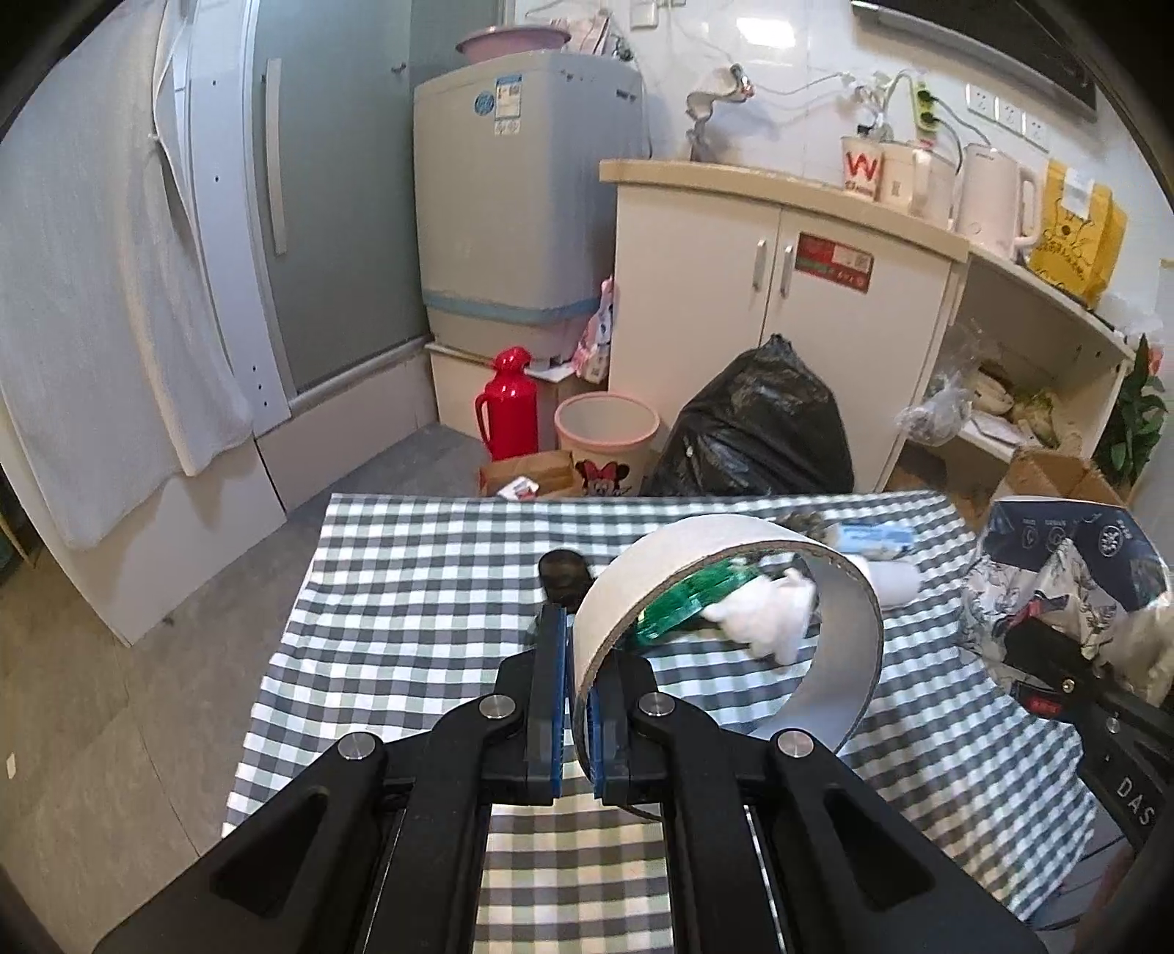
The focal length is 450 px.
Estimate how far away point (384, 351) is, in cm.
116.7
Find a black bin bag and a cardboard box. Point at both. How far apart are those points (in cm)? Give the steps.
Black bin bag: at (764, 428), depth ≈ 76.7 cm
Cardboard box: at (552, 468), depth ≈ 82.9 cm
Difference across the image ≈ 39.4 cm
Depth difference = 82.9 − 76.7 = 6.2 cm
Distance = √(difference across the image² + depth difference²) = √(39.4² + 6.2²) = 39.9 cm
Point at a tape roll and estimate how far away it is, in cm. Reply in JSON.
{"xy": [837, 687], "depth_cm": 11.4}
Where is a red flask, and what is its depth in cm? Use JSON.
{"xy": [511, 395], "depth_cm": 96.8}
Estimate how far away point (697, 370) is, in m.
0.93
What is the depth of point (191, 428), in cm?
69.5
